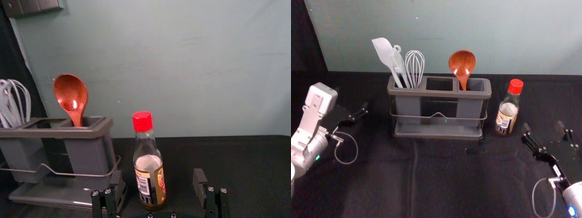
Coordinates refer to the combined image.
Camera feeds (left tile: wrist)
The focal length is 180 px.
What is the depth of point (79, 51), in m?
0.82
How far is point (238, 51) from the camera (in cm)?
70.8
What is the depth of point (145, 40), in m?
0.75
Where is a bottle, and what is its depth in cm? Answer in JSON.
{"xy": [149, 168], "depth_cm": 27.4}
